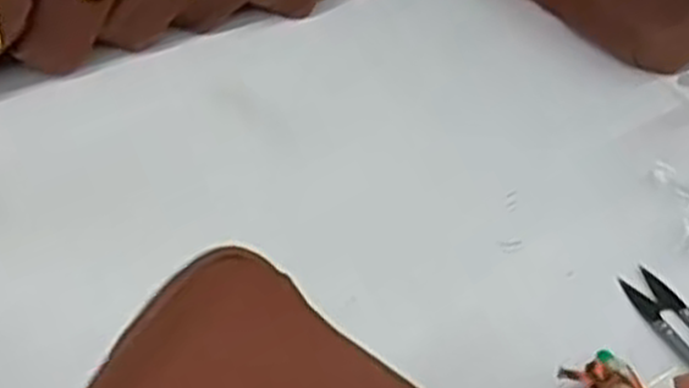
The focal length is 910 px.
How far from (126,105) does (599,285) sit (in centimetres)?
34.0

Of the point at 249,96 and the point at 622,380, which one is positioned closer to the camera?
the point at 622,380

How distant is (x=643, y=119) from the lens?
0.554 m

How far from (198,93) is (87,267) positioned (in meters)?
0.152

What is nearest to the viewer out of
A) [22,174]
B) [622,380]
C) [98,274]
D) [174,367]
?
[174,367]

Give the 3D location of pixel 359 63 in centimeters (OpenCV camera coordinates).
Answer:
(1.2, -9.2, 64.2)

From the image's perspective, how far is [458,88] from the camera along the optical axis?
606 mm

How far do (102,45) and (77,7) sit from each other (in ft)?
0.190

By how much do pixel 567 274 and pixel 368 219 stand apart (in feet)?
0.418

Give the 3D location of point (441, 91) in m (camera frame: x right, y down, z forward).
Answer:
(0.066, -0.069, 0.606)

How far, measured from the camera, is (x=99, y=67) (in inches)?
26.27

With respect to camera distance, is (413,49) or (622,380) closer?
(622,380)

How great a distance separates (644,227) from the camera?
485 millimetres

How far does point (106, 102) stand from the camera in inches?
25.21

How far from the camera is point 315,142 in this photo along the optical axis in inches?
23.51

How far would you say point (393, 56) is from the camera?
640 millimetres

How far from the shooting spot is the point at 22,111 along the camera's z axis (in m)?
0.644

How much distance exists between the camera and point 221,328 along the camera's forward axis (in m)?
0.247

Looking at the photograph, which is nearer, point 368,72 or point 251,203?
point 251,203

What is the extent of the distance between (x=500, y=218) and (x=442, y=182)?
4.7 centimetres

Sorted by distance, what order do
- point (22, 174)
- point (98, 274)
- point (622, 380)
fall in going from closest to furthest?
point (622, 380)
point (98, 274)
point (22, 174)

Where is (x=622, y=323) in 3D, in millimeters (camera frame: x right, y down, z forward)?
(140, 66, 445)

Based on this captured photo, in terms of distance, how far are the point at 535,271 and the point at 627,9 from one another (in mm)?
226
